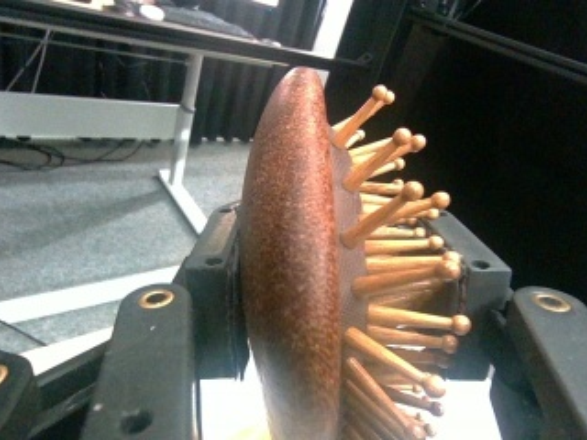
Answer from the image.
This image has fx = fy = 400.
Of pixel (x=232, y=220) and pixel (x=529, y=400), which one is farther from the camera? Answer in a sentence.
That's pixel (x=232, y=220).
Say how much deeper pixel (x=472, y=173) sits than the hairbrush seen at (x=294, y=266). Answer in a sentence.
That's about 44.6 inches.
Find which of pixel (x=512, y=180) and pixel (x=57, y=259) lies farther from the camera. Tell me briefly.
Pixel (x=57, y=259), I'd say.
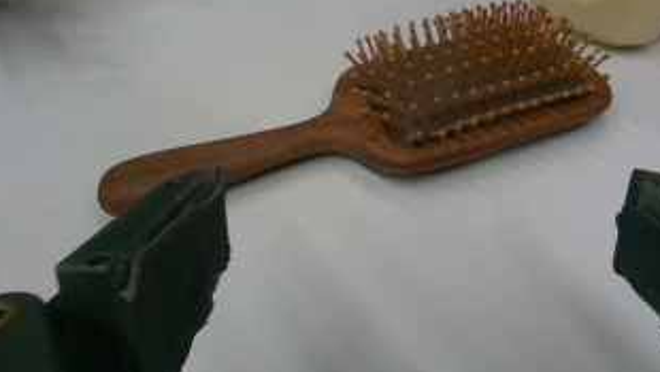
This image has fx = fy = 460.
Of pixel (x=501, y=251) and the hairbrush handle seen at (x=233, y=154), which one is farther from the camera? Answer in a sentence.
That's the hairbrush handle seen at (x=233, y=154).
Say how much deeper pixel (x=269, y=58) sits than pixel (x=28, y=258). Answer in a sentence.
That's about 3.3 inches.
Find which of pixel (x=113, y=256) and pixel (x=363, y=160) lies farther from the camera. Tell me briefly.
Pixel (x=363, y=160), I'd say.
